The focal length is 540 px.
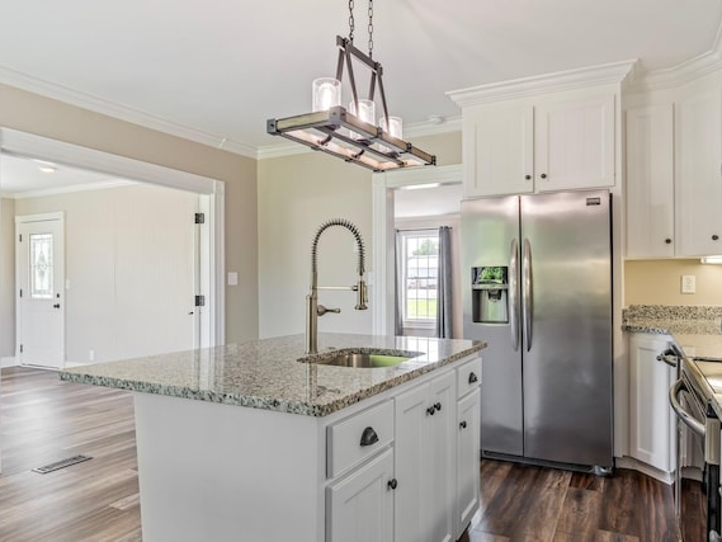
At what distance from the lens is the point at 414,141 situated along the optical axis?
4.37 m

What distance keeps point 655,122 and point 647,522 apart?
2.26m

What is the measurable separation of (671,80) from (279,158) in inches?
127

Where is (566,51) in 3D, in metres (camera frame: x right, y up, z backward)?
(1.13, 1.21, -2.96)

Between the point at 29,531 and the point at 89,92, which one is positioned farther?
the point at 89,92

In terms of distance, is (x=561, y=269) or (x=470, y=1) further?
(x=561, y=269)

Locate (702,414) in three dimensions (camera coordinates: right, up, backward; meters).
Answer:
(0.88, -0.37, -1.38)

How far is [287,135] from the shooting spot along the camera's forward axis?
1.93m

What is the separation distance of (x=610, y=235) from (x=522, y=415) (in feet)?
3.97

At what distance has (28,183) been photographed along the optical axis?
21.9ft

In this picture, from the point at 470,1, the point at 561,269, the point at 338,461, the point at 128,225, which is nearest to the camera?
the point at 338,461

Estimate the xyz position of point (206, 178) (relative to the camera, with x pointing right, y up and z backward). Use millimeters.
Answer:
(-1331, 796, -4627)

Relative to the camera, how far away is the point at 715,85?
307 cm

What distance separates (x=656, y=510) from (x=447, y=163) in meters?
2.67

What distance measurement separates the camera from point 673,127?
323 centimetres

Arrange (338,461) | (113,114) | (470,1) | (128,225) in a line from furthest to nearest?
1. (128,225)
2. (113,114)
3. (470,1)
4. (338,461)

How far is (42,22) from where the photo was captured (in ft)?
8.63

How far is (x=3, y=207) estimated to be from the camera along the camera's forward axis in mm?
7409

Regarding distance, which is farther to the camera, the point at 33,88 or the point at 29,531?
the point at 33,88

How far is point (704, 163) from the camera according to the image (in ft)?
10.3

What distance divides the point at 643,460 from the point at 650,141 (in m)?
1.90

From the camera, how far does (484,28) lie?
2.68 metres

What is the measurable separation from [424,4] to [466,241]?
1.52m
